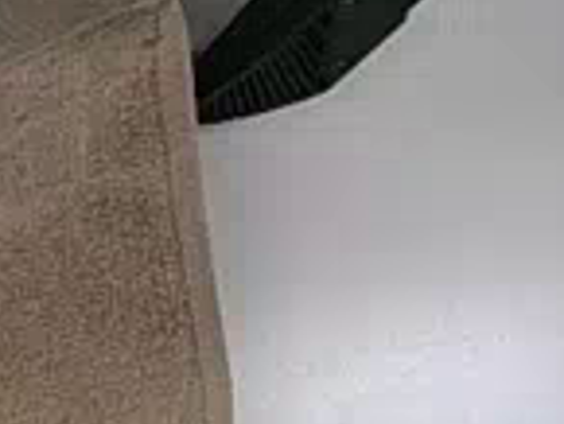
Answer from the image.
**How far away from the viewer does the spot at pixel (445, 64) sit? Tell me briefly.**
The spot at pixel (445, 64) is at a depth of 32.2 centimetres.

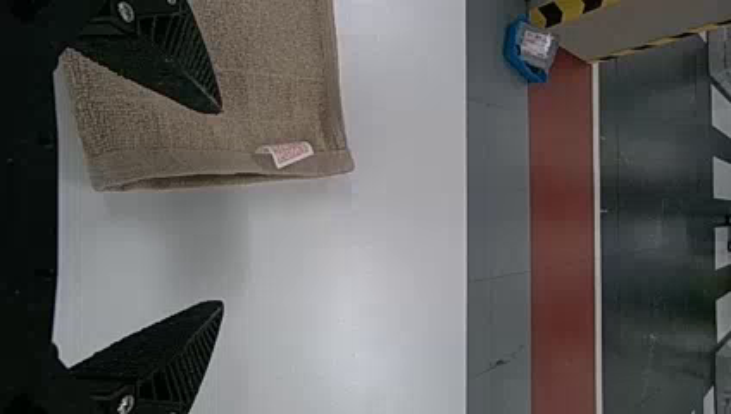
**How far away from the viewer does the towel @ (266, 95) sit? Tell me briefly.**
The towel @ (266, 95) is at a depth of 26.1 centimetres.

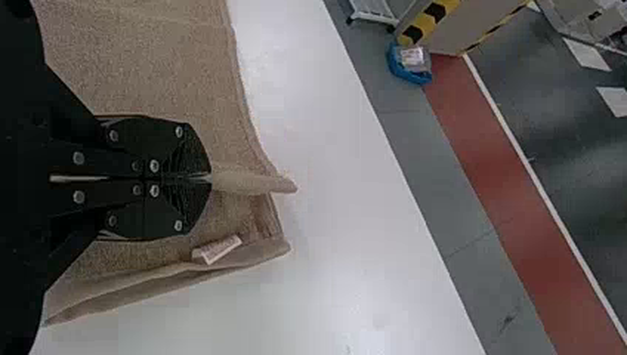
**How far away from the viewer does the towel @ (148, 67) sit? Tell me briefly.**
The towel @ (148, 67) is at a depth of 27.4 centimetres.

